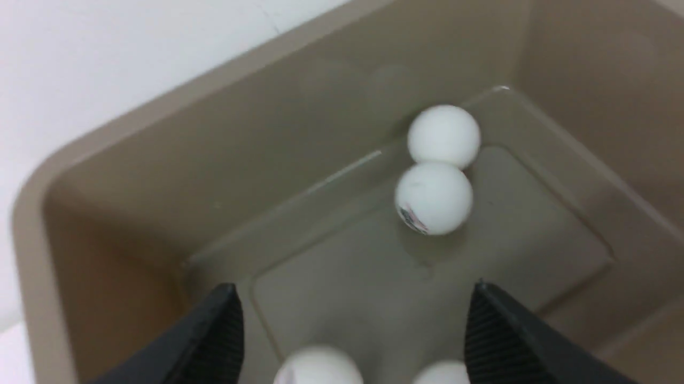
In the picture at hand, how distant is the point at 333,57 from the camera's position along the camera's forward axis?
0.771 ft

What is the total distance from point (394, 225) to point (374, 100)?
74 mm

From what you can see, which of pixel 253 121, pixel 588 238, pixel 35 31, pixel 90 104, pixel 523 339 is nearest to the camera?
pixel 523 339

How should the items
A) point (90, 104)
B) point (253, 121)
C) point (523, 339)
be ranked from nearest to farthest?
point (523, 339), point (90, 104), point (253, 121)

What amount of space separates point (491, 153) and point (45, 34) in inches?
9.39

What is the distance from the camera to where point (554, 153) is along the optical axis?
29.6 centimetres

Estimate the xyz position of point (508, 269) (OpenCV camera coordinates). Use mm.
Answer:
(88, 38, 261)

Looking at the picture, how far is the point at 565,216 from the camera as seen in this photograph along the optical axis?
10.76 inches

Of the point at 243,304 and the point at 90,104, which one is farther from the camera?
the point at 243,304

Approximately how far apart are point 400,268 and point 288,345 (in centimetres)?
7.3

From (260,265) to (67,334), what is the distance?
0.391ft

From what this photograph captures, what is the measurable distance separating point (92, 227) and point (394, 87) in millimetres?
168

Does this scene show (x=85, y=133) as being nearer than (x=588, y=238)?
Yes

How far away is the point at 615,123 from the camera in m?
0.27

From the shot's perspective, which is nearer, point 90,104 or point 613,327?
point 90,104

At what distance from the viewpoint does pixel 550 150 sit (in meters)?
0.30

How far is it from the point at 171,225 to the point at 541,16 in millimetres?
238

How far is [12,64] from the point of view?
17.9 cm

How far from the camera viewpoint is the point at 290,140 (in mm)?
255

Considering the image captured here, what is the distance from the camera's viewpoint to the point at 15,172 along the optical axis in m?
0.21

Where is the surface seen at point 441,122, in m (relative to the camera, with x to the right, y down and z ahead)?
(0.054, -0.042, 0.271)

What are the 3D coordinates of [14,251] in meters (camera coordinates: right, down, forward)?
(-0.130, 0.021, 0.191)

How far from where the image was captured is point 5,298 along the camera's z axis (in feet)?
0.85
